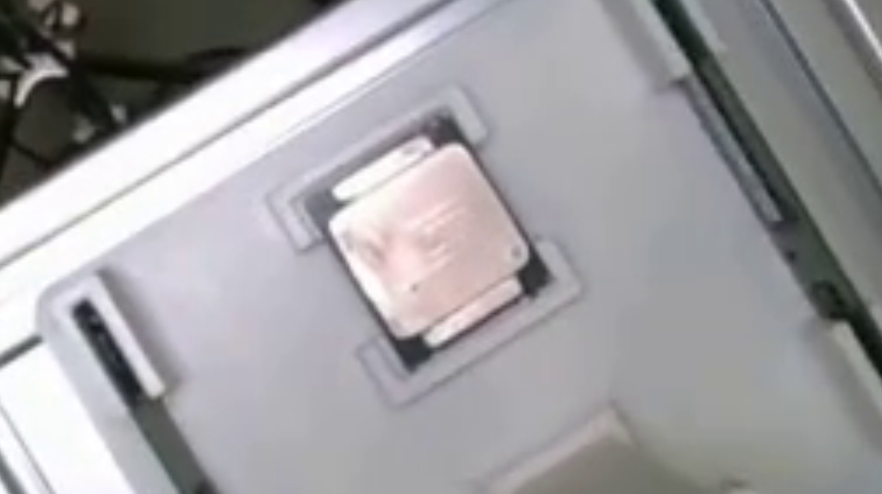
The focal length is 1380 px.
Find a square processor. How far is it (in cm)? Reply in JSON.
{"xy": [432, 247], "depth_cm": 35.7}
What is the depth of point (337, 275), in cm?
36.9
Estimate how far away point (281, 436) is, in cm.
36.7
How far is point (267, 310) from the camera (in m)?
0.369
